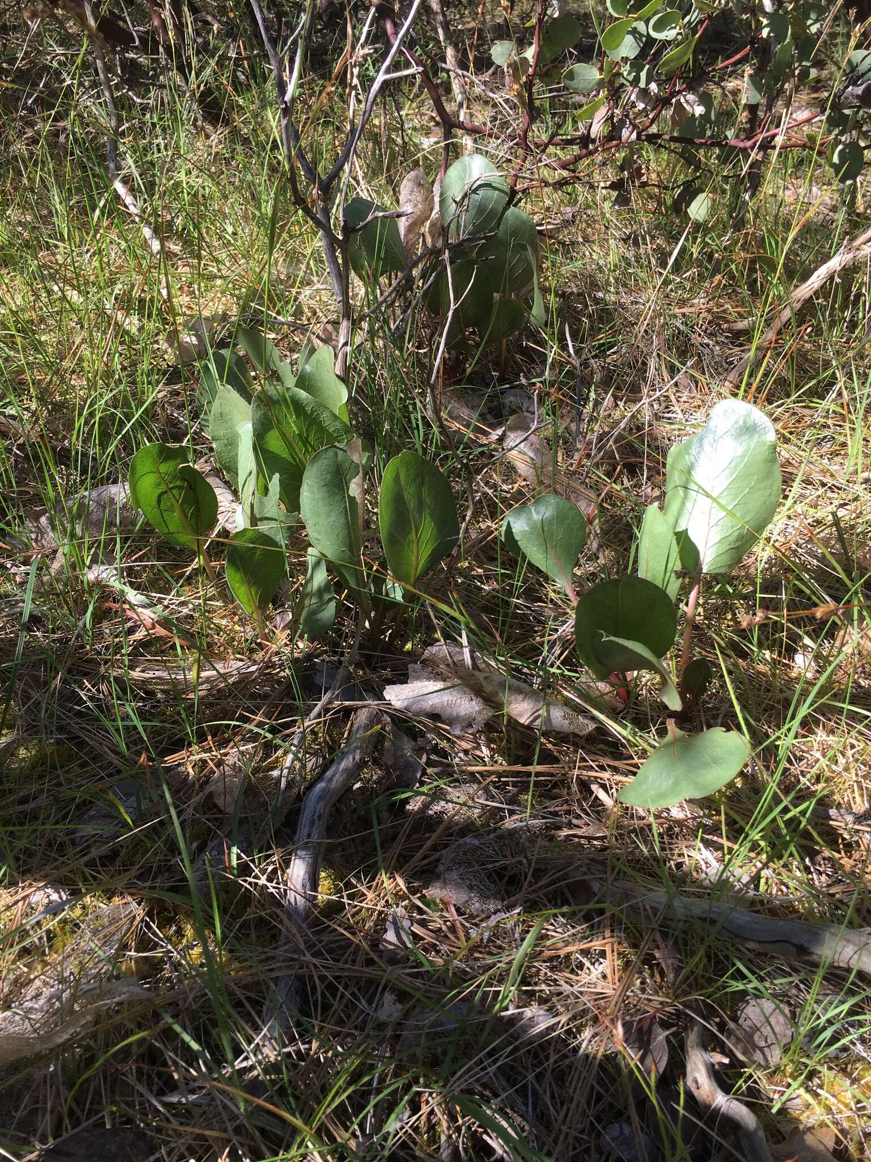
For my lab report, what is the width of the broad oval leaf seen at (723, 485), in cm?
7.7 centimetres
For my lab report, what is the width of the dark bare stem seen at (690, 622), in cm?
0.7 centimetres
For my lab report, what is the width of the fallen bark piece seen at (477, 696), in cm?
4.5 centimetres
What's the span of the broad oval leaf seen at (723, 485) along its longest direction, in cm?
11.6 centimetres
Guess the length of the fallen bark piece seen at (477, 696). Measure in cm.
14.2 centimetres
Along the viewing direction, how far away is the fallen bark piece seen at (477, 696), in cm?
74.5 centimetres
